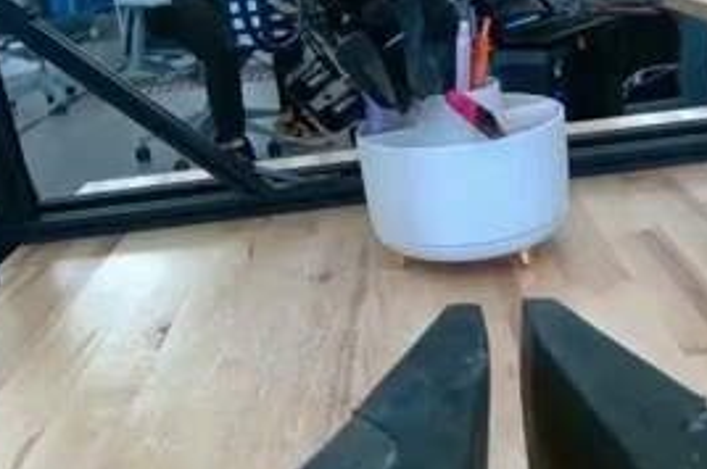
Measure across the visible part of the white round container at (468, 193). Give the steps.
Real size ≈ 13.9 cm
Edge pixels: (365, 187), (567, 168)
Size in pixels = √((567 − 365)² + (187 − 168)²) = 203 px
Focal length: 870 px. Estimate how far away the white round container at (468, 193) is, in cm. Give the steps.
Depth = focal length × real size / size in pixels = 870 × 13.9 / 203 = 59.6 cm
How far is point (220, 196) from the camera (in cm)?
78.0
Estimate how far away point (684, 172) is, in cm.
74.0
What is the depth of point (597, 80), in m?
2.58
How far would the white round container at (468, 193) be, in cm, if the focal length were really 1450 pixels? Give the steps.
Depth = focal length × real size / size in pixels = 1450 × 13.9 / 203 = 99.3 cm
